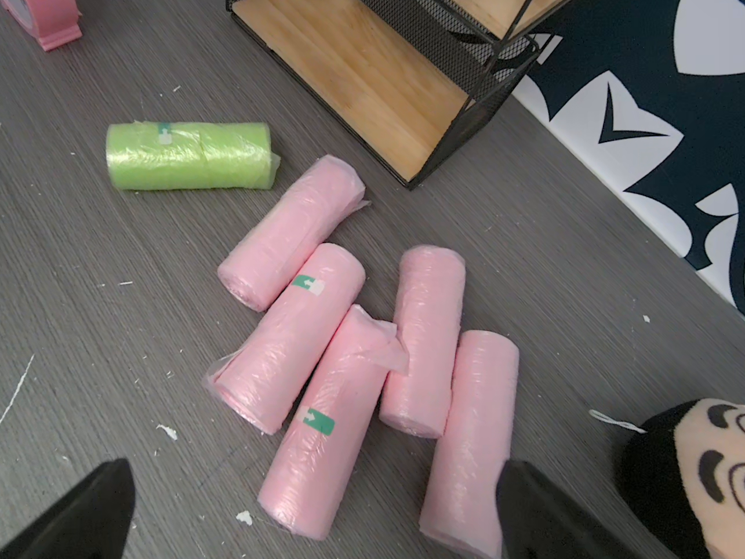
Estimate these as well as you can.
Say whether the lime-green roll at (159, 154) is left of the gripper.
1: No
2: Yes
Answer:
2
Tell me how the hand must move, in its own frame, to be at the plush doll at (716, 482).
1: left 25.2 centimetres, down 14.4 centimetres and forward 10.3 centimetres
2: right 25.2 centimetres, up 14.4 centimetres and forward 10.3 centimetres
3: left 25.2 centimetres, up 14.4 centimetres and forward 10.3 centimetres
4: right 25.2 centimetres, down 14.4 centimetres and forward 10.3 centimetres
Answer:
4
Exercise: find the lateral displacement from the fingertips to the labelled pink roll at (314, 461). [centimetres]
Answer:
left 0.6 centimetres
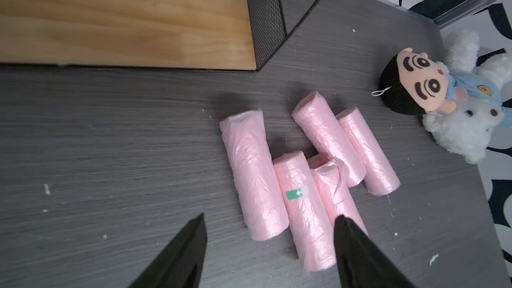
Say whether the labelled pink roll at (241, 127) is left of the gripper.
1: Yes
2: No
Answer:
1
